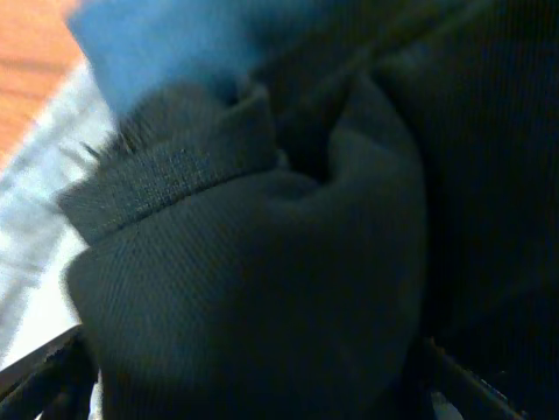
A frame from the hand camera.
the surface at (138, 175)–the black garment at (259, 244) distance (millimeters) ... 28
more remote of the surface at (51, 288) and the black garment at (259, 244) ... surface at (51, 288)
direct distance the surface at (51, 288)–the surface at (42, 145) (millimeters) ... 72
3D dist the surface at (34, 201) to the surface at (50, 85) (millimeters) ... 88
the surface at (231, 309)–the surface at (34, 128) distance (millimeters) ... 170
